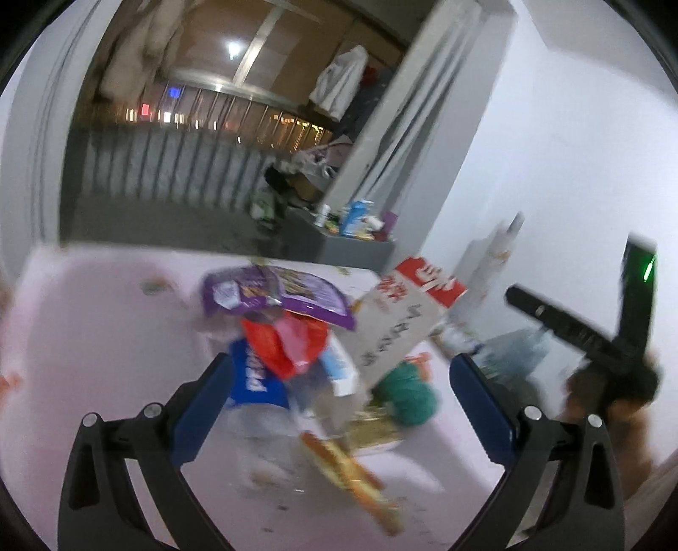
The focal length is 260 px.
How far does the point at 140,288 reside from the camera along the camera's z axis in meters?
0.311

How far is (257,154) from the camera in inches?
87.04

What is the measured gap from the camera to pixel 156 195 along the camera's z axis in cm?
187.9

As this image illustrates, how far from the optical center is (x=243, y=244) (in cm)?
180.0

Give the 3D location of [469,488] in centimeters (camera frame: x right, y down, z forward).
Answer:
(16.3, 25.5, 22.1)

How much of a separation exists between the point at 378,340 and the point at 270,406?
0.141 meters

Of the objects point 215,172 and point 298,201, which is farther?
point 215,172

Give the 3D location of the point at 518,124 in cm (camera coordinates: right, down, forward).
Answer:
(133.1, -119.5, 132.2)

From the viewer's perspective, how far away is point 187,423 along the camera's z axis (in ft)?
0.209

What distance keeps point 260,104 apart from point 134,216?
4.899ft

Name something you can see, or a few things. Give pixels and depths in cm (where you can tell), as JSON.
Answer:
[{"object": "red wrapper", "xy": [284, 343], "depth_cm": 21.8}, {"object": "red-and-white bag", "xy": [407, 322], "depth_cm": 26.8}, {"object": "purple snack bag", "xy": [280, 297], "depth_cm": 25.4}, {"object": "yellow packet", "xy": [352, 475]}, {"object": "teal crumpled bag", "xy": [411, 390], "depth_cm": 27.3}, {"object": "crushed blue-labelled bottle", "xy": [254, 382], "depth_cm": 20.1}]

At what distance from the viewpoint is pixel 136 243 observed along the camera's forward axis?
126.8 cm

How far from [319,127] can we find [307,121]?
14.9 cm

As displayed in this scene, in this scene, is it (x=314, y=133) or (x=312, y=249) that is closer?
(x=312, y=249)

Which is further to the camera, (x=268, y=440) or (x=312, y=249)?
(x=312, y=249)

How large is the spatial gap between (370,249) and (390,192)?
1.941 feet

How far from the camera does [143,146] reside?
1.572 meters

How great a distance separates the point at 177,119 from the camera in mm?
1632
